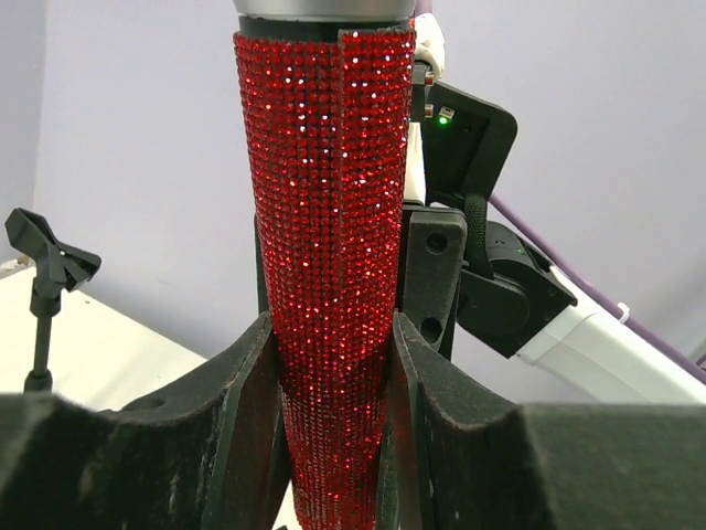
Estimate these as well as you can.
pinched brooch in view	Nope.
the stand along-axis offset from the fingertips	15.5 centimeters.
